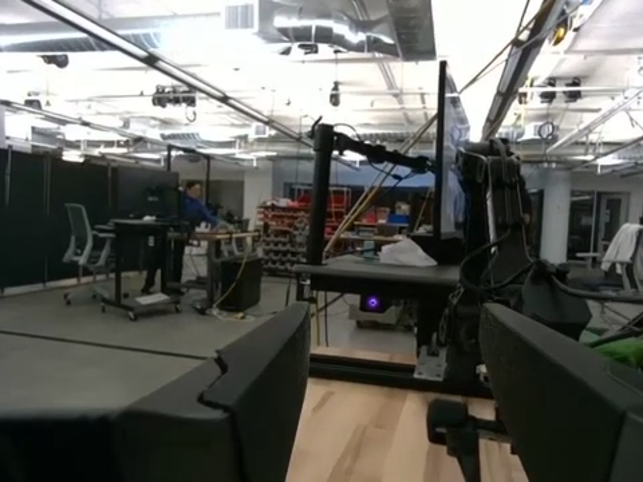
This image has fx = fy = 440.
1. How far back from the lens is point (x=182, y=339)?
3.31 metres.
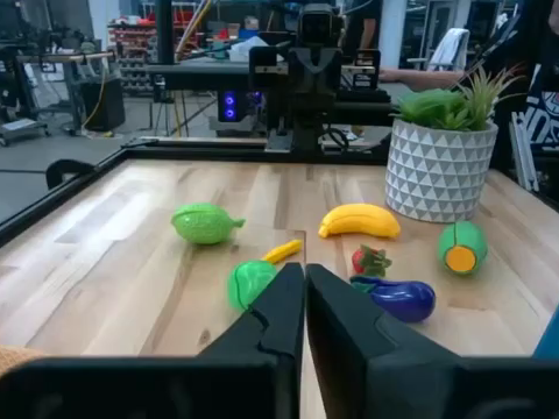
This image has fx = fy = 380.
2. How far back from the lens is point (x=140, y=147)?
0.74 metres.
